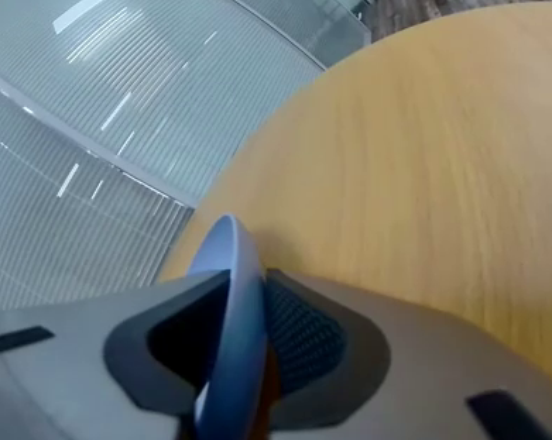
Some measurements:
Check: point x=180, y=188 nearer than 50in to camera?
Yes.
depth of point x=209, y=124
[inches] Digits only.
30.2
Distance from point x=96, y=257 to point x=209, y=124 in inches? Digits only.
25.4
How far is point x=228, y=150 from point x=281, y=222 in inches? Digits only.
28.0
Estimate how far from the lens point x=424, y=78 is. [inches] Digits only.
4.1
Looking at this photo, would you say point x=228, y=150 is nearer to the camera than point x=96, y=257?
No.
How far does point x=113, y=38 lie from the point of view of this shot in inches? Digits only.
20.2
